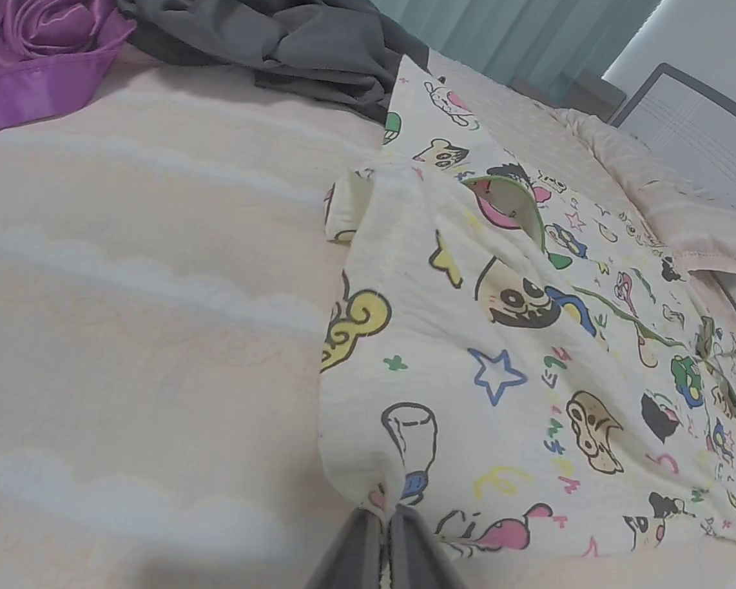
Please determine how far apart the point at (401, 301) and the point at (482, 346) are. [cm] approximately 3.9 cm
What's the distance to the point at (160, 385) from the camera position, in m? approximately 0.090 m
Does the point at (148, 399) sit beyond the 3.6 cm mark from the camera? yep
